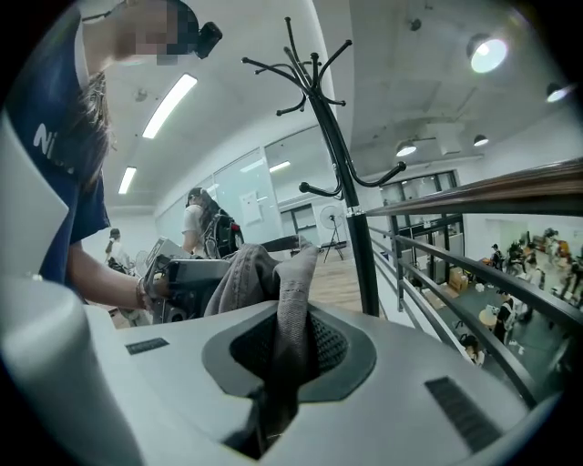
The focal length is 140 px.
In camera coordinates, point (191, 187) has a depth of 2.510 m.
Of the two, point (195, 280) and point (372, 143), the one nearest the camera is point (195, 280).
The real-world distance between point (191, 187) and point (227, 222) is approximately 2.245 m.
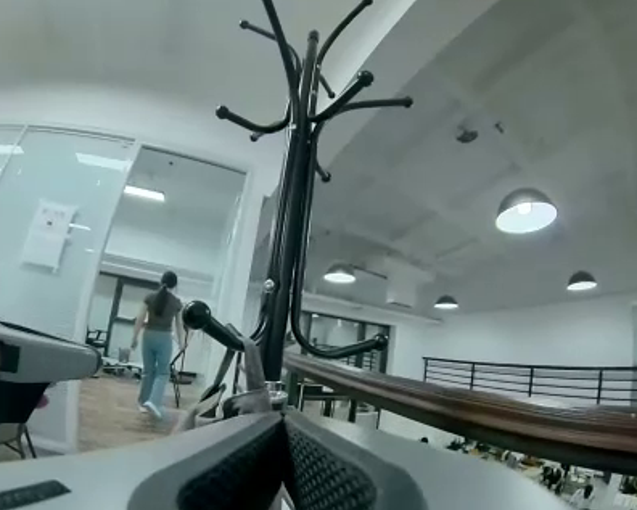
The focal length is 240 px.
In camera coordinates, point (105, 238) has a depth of 1.296 m.
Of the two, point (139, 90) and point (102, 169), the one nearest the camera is point (102, 169).
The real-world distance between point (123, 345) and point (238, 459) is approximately 4.593 m.
